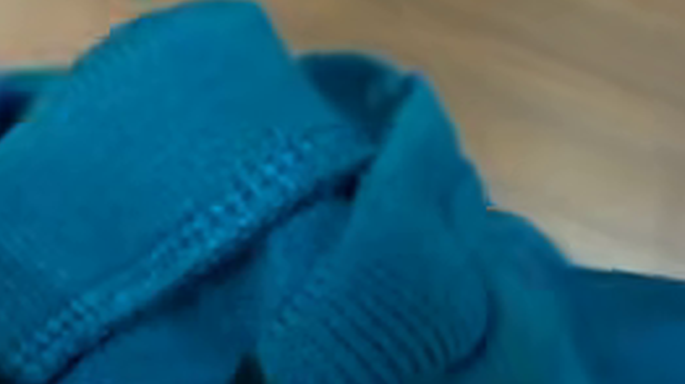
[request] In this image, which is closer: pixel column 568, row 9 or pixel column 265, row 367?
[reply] The closer one is pixel column 265, row 367.
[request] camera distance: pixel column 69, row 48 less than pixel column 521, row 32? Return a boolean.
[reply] true
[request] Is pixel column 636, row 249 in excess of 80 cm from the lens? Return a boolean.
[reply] false
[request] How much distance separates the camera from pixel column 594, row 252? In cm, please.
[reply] 57.4 cm or so.
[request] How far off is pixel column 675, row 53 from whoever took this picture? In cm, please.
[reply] Its depth is about 61.8 cm.
